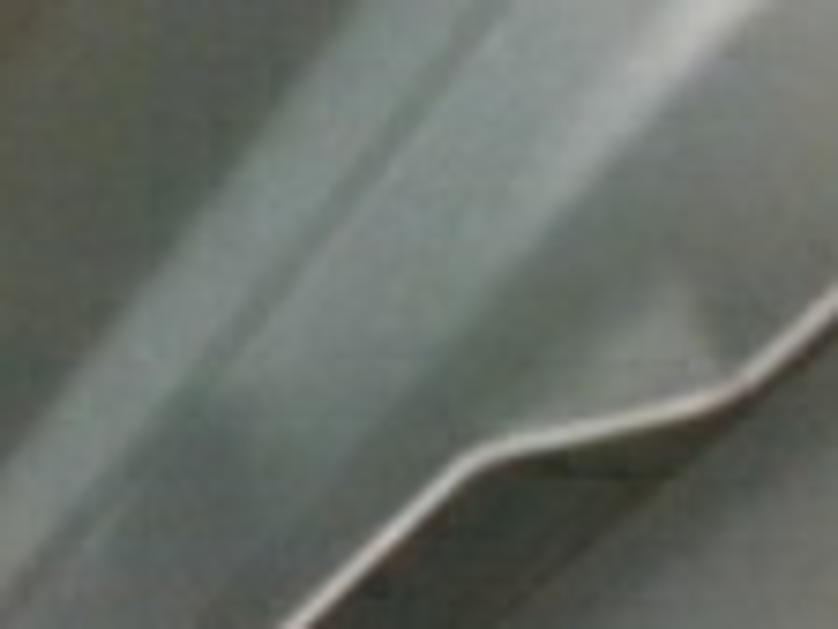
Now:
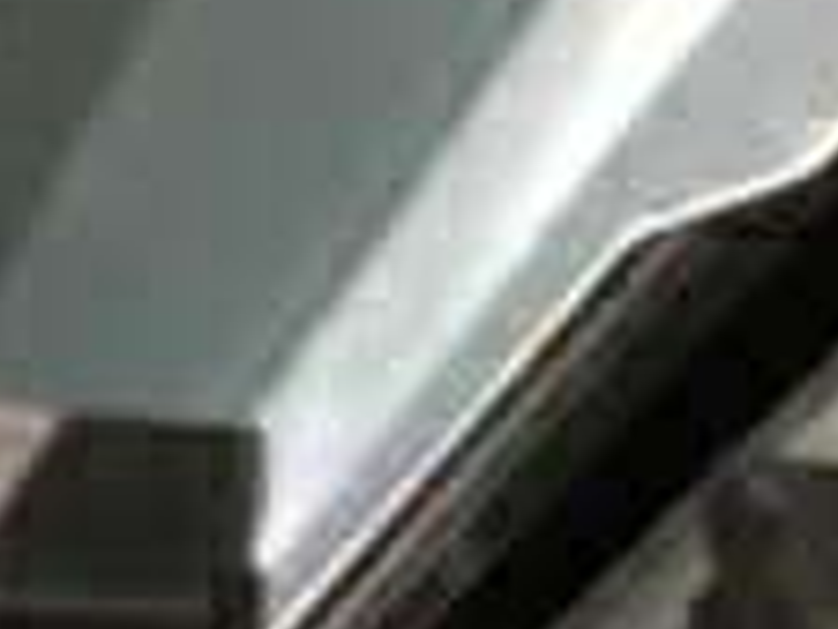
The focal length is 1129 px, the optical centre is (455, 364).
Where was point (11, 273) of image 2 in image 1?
out of view
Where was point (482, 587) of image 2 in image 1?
out of view
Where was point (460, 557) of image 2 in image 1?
out of view
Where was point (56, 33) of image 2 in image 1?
[4, 274]
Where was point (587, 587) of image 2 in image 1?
out of view
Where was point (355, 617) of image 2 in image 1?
out of view
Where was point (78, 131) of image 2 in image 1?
[20, 441]
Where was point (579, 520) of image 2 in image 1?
out of view
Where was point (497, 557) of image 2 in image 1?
out of view
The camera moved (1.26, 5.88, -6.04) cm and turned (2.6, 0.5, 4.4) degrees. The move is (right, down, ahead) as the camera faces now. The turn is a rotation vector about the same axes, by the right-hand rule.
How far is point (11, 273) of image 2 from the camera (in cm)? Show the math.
Match in image 1: out of view, so can't triangulate
Depth: about 20.0 cm
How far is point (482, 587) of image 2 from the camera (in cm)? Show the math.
Match in image 1: out of view, so can't triangulate
Depth: about 17.8 cm
